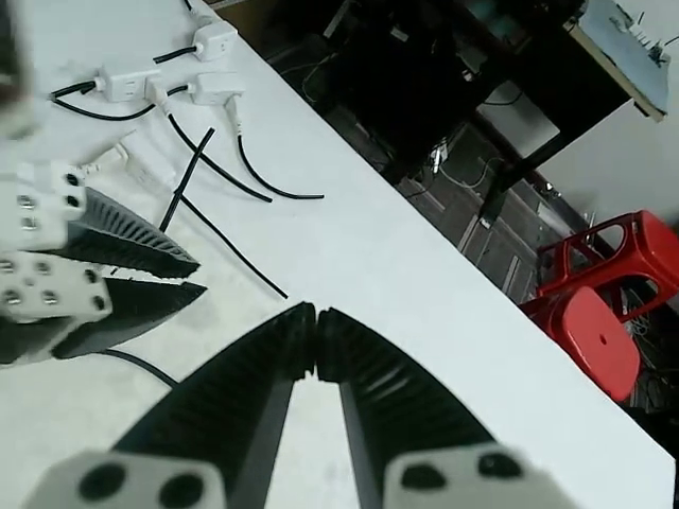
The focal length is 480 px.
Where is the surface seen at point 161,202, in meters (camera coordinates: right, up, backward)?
(-0.151, 0.041, -0.422)

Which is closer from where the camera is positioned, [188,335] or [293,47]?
[188,335]

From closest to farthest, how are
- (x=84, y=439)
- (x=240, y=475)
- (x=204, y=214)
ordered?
(x=240, y=475) < (x=84, y=439) < (x=204, y=214)

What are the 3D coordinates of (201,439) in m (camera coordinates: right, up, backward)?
(-0.023, -0.033, -0.083)

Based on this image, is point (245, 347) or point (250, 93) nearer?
point (245, 347)

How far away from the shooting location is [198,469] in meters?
0.07

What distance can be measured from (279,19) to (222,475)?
2.15 m

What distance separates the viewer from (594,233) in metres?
2.18

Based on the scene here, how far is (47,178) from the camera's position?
17.9cm

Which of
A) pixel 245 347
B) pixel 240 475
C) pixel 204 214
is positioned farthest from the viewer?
pixel 204 214

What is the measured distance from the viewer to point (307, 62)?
196.3 centimetres

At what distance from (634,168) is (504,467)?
8.043ft

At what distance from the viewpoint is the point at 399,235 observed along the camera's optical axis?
0.56m

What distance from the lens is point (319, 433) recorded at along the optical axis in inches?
15.44

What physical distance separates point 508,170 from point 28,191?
237.0 centimetres

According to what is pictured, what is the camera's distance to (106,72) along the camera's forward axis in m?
0.43

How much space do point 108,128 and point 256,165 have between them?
13.9 cm

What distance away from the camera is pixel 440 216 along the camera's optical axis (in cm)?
195.8

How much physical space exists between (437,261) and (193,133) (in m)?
0.30

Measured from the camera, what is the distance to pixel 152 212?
413mm

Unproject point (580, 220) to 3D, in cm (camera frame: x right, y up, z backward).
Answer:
(120.6, 13.9, -236.9)

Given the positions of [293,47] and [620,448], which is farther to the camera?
[293,47]

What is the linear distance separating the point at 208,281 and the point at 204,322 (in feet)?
0.12
